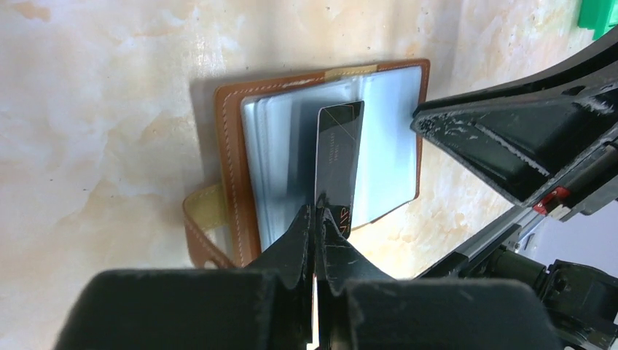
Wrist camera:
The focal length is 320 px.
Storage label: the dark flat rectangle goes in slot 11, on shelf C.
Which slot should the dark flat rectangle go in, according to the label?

It should go in slot 11.

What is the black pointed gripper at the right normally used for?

It is normally used for grasping and moving objects.

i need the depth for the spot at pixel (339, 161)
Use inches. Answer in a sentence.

It's roughly 6.2 inches from the lens.

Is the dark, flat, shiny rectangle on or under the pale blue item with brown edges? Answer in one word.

On

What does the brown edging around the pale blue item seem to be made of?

It seems to be made of leather or a leather-like material.

